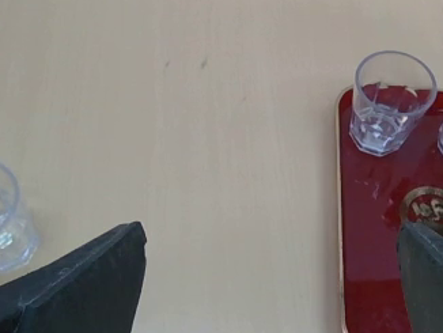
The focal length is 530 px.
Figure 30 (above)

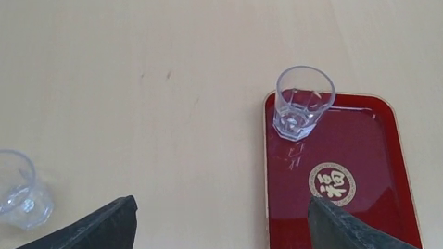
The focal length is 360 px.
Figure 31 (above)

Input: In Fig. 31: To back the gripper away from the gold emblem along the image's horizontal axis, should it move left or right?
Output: Left.
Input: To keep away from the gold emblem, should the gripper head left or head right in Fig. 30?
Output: Left.
